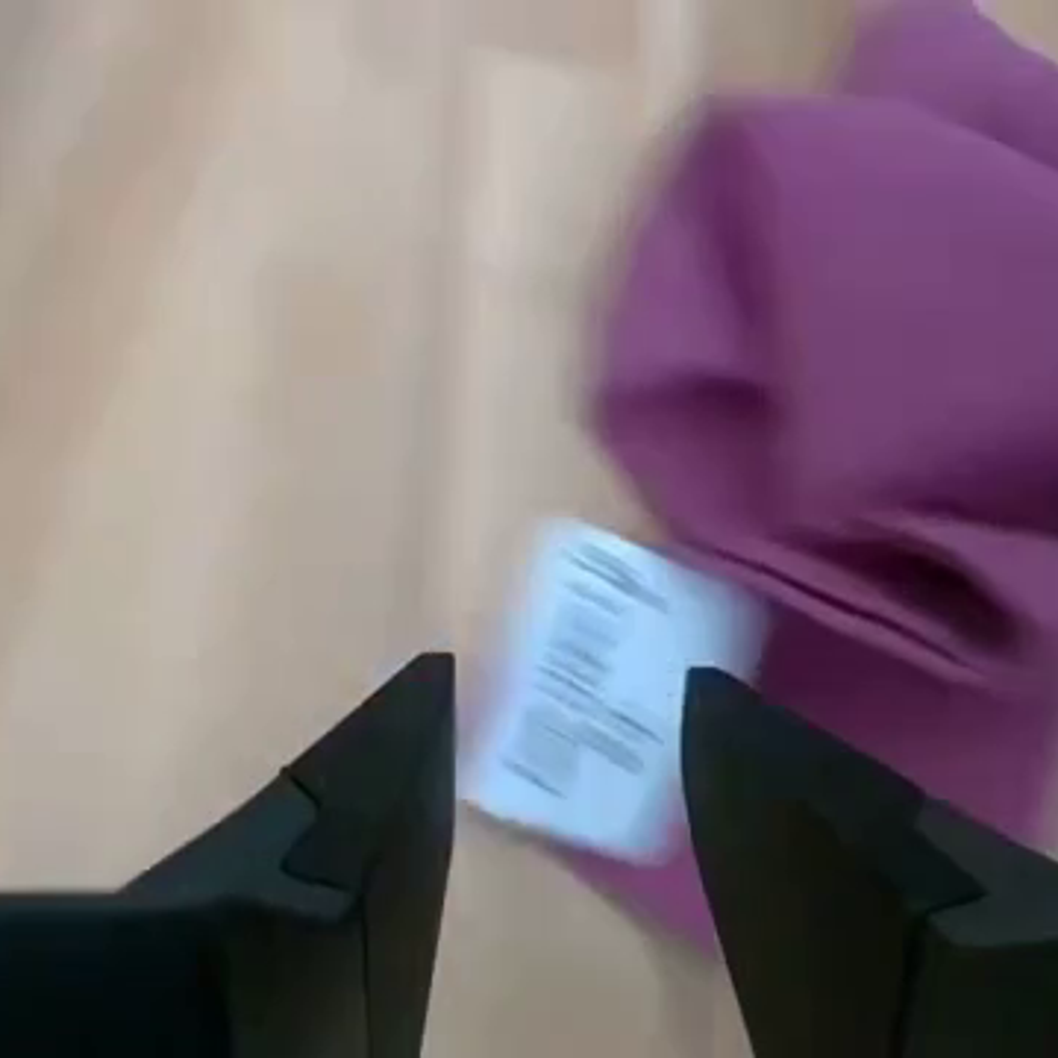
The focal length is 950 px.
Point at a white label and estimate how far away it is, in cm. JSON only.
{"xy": [595, 700], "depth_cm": 17.1}
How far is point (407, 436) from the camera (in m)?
0.192
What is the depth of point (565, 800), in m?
0.165
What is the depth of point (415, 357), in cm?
20.0
